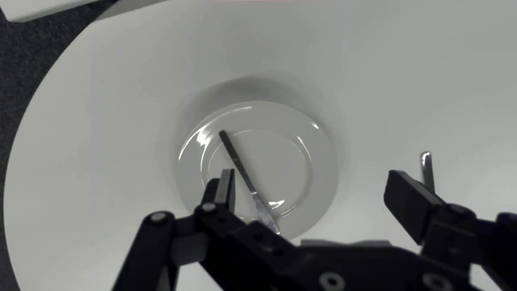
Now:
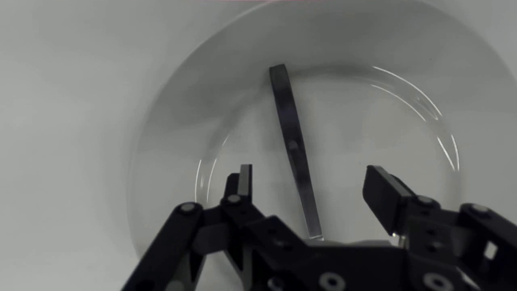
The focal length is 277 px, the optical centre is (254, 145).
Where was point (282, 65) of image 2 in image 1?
[223, 131]
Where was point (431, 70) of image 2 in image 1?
[283, 120]
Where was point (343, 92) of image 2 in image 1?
[251, 133]
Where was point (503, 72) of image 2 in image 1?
[309, 118]
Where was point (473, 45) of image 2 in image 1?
[295, 110]
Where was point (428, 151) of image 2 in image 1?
[293, 149]
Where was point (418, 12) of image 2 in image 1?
[269, 102]
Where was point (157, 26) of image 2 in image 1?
[172, 121]
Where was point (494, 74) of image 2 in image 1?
[307, 118]
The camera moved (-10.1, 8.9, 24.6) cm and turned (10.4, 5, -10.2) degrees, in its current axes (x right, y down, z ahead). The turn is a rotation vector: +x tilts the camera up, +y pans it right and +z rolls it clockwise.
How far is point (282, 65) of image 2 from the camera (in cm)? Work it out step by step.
In image 1: (223, 131)
Lens distortion: small
With the camera's turn undone = (223, 131) rotated by (-10.4, -5, 10.2) degrees = (197, 174)
Parallax in y = 174 - 65 = 109 px
Pixels from centre = 174 - 145 = 29 px
Depth = (focal length * move down - pixels from centre * move ahead) / parallax = (277 * 8.9 - 29 * 24.6) / 109 = (2465.3 - 713.4) / 109 = 1751.9 / 109 = 16.1 cm
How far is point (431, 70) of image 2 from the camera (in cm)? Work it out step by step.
In image 1: (283, 120)
Lens distortion: small
With the camera's turn undone = (283, 120) rotated by (-10.4, -5, 10.2) degrees = (258, 174)
Parallax in x = 258 - 431 = -173 px
Pixels from centre = 258 - 254 = 4 px
Depth = (focal length * move right - pixels from centre * move ahead) / parallax = (277 * (-10.1) - 4 * 24.6) / (-173) = (-2797.7 - 98.4) / (-173) = -2896.1 / (-173) = 16.7 cm
